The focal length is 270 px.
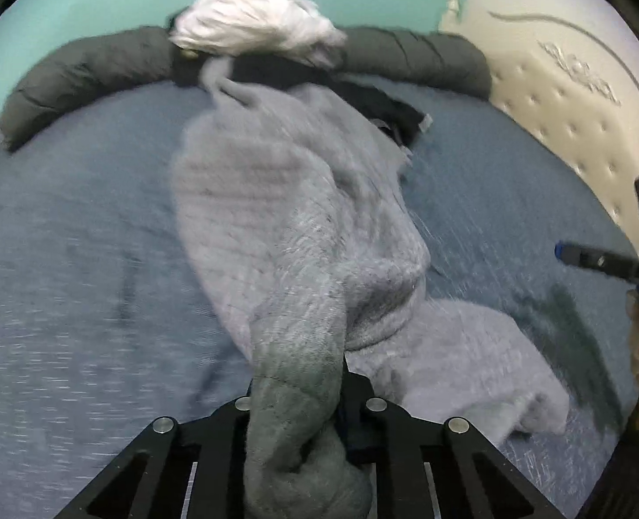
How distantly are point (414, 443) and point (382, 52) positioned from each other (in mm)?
976

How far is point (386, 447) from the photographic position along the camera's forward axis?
5.8 cm

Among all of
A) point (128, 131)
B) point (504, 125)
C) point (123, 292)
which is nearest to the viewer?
point (123, 292)

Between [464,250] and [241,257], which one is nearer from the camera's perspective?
[241,257]

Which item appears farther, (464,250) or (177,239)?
(464,250)

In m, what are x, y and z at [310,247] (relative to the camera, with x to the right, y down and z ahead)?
(-0.004, -0.006, 0.130)

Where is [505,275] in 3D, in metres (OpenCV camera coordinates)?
(0.232, 0.015, 0.281)

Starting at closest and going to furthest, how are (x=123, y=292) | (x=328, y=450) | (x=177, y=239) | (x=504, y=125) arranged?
(x=328, y=450), (x=123, y=292), (x=177, y=239), (x=504, y=125)

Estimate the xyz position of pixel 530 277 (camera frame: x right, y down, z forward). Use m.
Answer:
(0.291, 0.018, 0.291)

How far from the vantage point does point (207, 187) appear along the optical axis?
0.697ft

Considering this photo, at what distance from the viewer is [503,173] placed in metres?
0.47

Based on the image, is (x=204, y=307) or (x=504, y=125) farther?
(x=504, y=125)

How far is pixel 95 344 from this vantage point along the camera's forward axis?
0.509 ft

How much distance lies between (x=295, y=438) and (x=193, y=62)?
73.5cm

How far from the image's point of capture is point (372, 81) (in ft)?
2.30

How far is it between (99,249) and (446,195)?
17.15 inches

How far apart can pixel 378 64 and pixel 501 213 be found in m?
0.66

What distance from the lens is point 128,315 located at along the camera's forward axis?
178 mm

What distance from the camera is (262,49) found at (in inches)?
19.08

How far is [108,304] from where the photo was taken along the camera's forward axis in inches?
6.95

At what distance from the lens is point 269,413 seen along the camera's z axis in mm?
66

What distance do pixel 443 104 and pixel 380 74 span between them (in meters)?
0.23

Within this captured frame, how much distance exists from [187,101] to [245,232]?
45.6 centimetres
